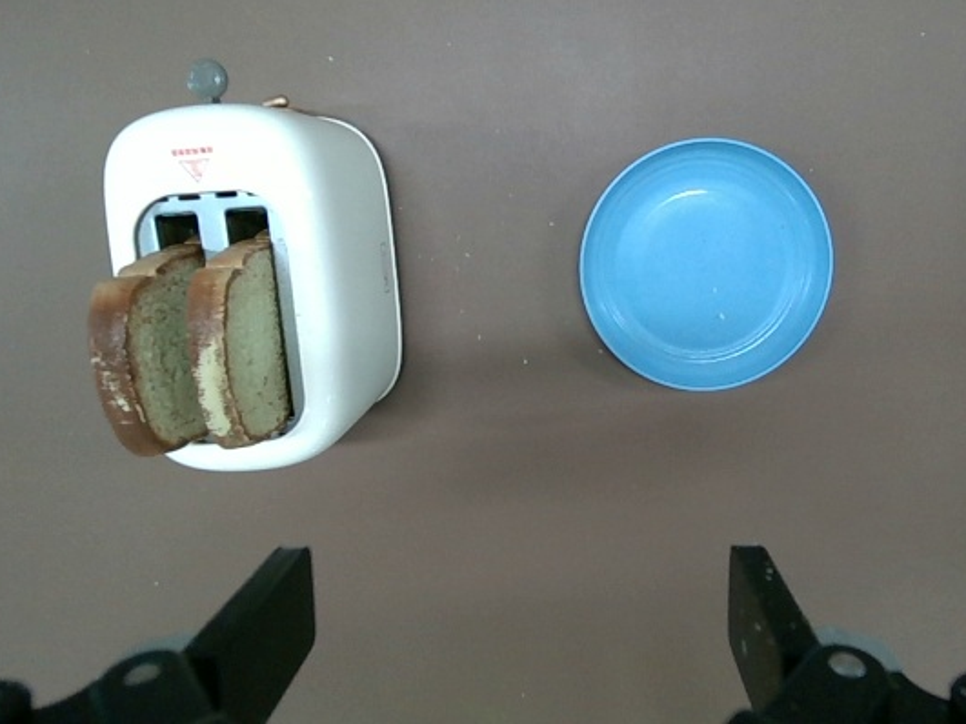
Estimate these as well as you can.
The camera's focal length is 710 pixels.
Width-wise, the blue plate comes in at 19.7 cm.
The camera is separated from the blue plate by 56.5 cm.
